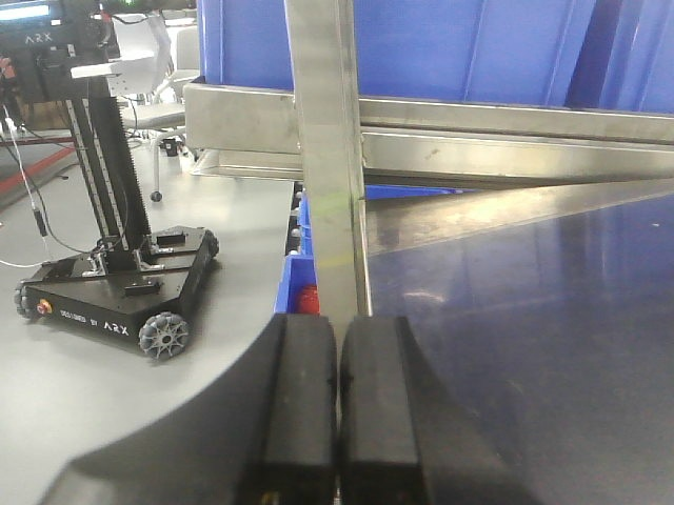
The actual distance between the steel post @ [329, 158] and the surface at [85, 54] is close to 117 cm.
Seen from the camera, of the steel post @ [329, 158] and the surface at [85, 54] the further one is the surface at [85, 54].
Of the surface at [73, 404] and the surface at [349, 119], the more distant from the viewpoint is the surface at [73, 404].
